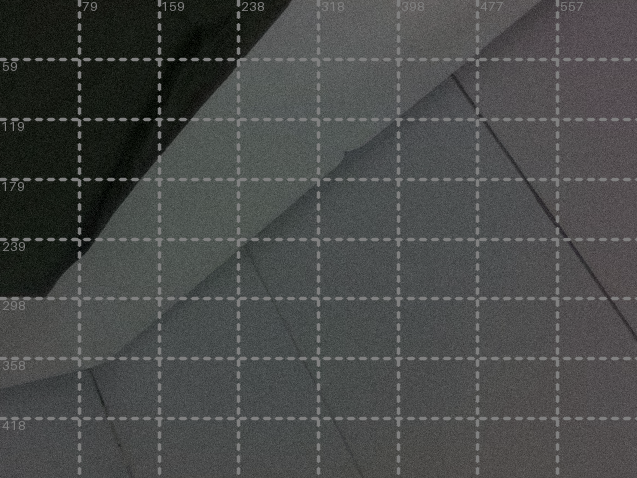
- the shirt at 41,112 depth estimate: 18.7in.
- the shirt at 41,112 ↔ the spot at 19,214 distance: 5.5in.
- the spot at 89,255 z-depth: 28.9in.
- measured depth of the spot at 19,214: 22.8in.
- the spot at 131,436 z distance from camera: 43.0in.
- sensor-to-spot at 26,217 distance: 23.2in.
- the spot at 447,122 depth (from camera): 32.7in.
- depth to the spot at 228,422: 39.3in.
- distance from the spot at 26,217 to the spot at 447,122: 19.7in.
